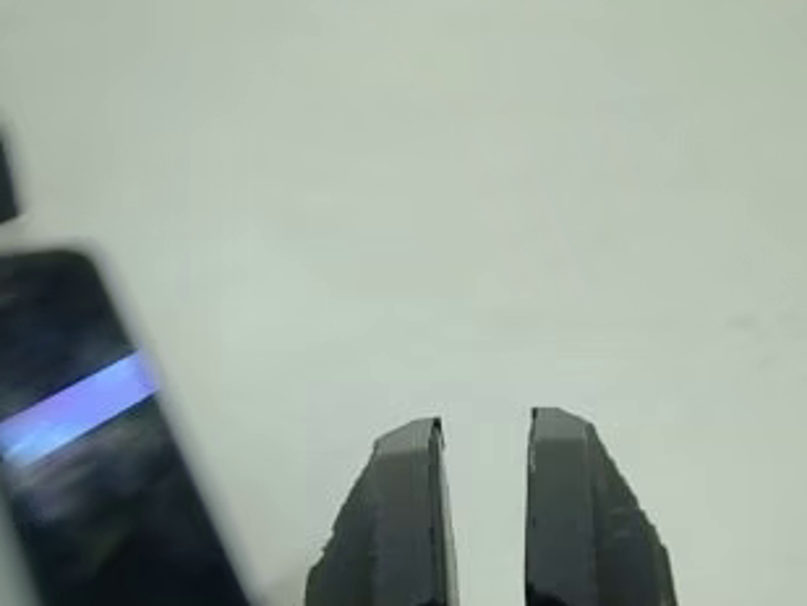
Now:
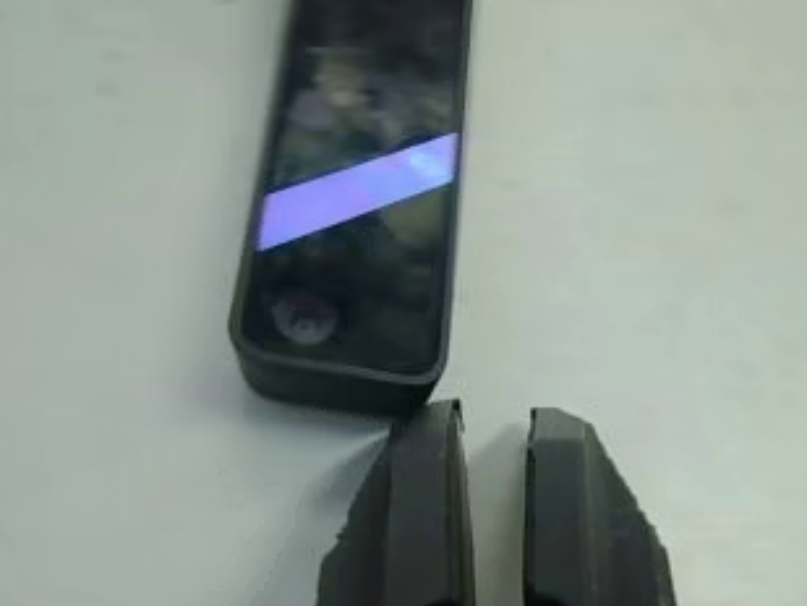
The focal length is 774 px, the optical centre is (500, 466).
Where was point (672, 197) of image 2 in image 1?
[355, 445]
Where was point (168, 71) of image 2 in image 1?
out of view
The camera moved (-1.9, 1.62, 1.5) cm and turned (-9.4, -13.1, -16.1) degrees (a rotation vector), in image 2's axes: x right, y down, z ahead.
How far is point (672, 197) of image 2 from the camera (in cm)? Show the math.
In image 1: (355, 445)
Lens distortion: small
Without the rotation = (355, 445) rotated by (9.4, 13.1, 16.1) degrees = (560, 304)
Shift in x = 560 - 672 = -112 px
Pixels from centre = 560 - 500 = 60 px
Depth = (focal length × move right - pixels from centre × move ahead) / shift = (774 × (-1.9) - 60 × 1.5) / (-112) = (-1470.6 - 90) / (-112) = -1560.6 / (-112) = 13.9 cm
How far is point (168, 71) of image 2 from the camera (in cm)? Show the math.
In image 1: out of view, so can't triangulate
Depth by eye ≈ 12.2 cm
